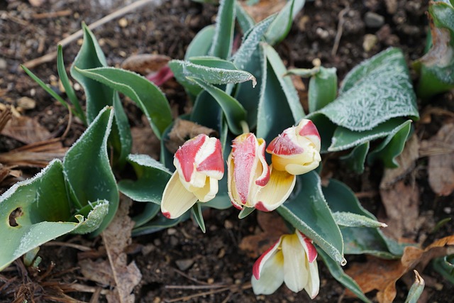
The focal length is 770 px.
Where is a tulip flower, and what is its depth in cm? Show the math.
Location: (193, 175)
Opposite edges: (169, 218), (214, 138)
Size in pixels = sqrt((214 - 169)**2 + (218 - 138)**2) = 92 px
True size ~ 6.0 cm
Depth = focal length * true size / size in pixels = 770 * 6.0 / 92 = 50.2 cm
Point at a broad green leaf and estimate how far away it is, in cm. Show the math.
Location: (93, 168)
Opposite edges: (94, 233), (100, 111)
Size in pixels = sqrt((100 - 94)**2 + (233 - 111)**2) = 122 px
True size ~ 9.0 cm
Depth = focal length * true size / size in pixels = 770 * 9.0 / 122 = 56.8 cm
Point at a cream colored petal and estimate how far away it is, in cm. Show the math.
Location: (294, 263)
Opposite edges: (291, 235), (297, 292)
Size in pixels = sqrt((297 - 291)**2 + (292 - 235)**2) = 57 px
True size ~ 4.1 cm
Depth = focal length * true size / size in pixels = 770 * 4.1 / 57 = 55.4 cm
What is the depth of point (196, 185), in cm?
49.0
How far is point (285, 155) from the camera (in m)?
0.511
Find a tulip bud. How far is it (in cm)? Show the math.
Location: (296, 149)
Opposite edges: (275, 169), (316, 128)
Size in pixels = sqrt((316 - 275)**2 + (169 - 128)**2) = 58 px
True size ~ 3.8 cm
Depth = focal length * true size / size in pixels = 770 * 3.8 / 58 = 50.4 cm
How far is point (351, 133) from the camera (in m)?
0.593
